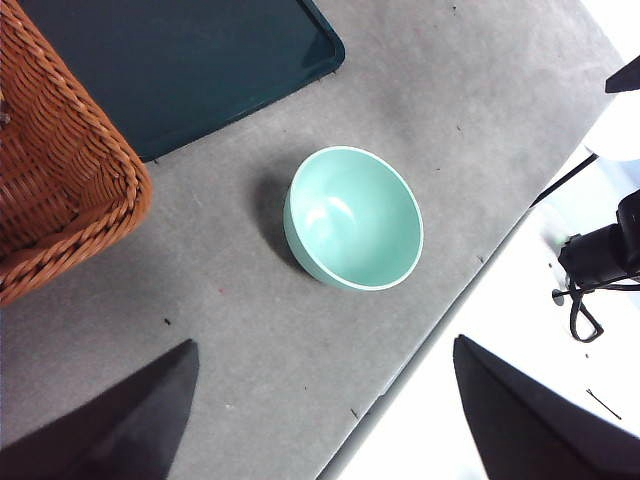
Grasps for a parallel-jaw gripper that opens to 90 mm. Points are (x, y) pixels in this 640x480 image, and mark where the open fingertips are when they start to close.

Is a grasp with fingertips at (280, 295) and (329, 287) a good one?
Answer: No

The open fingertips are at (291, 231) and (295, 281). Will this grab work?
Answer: No

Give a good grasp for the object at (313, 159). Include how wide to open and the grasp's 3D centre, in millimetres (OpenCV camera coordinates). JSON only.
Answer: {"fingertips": [[307, 139], [325, 205]], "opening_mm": 61, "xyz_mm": [-9, -58, 381]}

